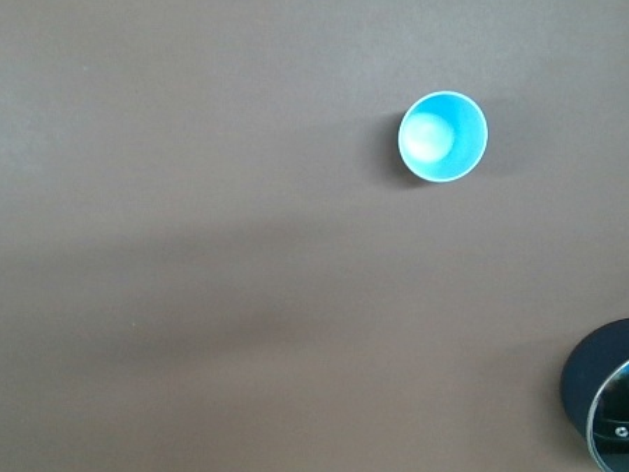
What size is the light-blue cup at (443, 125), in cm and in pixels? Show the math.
Actual size ≈ 8.4 cm
Endpoints: (443, 91), (443, 182)
Size in the image = 182 − 91 = 91 px
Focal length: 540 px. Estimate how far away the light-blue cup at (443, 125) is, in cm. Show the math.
Distance from the camera = focal length × actual size / size in the image = 540 × 8.4 / 91 = 49.8 cm
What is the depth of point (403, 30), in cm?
52.0
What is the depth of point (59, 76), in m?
0.55
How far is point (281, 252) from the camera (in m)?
0.59
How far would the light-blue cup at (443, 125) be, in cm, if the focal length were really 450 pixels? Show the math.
Distance from the camera = focal length × actual size / size in the image = 450 × 8.4 / 91 = 41.5 cm
